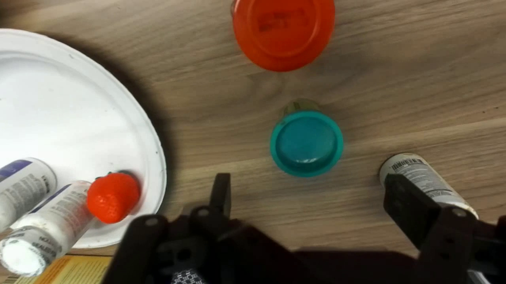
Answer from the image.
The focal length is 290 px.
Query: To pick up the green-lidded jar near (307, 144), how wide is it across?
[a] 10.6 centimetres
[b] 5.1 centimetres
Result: b
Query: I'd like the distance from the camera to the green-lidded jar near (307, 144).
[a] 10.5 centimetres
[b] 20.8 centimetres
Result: b
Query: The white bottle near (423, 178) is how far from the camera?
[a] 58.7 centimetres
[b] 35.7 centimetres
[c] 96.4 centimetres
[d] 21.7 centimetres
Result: d
